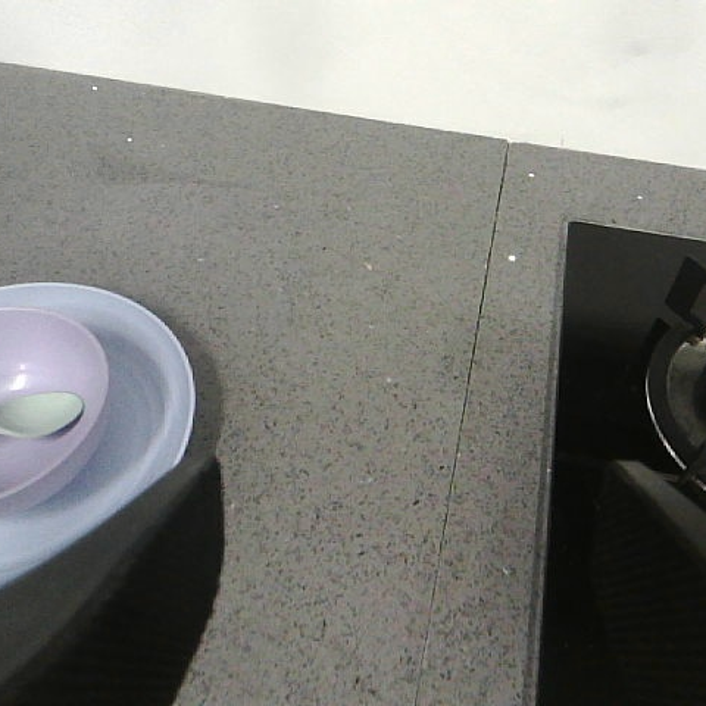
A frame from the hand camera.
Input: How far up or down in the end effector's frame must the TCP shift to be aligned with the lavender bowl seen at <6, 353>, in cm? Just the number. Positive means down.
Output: 10.6
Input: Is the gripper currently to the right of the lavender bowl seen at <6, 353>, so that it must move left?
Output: Yes.
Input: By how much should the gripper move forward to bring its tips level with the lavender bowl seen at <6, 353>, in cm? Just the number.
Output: 32.1
